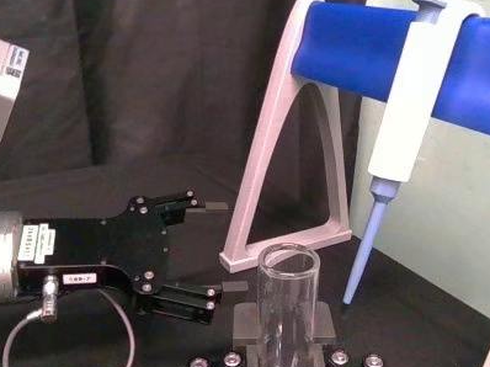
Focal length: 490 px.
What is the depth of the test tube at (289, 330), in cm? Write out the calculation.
Physical span ≈ 1.6 cm
Edges: (260, 330), (313, 330)
Apparent span = 313 - 260 = 53 px
Distance from the camera = focal length × physical span / apparent span = 490 × 1.6 / 53 = 14.8 cm
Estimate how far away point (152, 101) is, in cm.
76.8
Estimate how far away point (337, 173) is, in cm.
53.6
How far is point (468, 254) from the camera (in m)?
0.794
